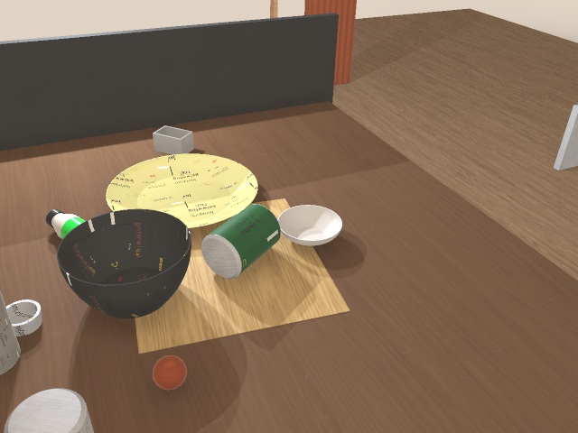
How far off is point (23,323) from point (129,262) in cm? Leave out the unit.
17

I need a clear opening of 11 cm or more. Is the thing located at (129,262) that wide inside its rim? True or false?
True

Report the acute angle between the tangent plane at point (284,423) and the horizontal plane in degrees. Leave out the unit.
0

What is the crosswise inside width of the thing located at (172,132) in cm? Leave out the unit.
4

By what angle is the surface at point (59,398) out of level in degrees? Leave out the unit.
0

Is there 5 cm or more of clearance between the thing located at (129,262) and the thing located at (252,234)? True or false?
False

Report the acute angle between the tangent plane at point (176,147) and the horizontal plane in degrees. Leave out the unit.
90

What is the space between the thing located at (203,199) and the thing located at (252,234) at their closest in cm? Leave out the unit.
3

